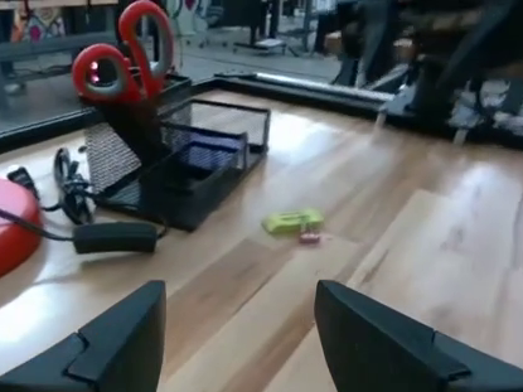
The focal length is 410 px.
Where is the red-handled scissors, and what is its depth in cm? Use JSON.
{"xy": [121, 92], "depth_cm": 30.4}
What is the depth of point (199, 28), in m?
5.63
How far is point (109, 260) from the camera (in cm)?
30.8
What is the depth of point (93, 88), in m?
0.29
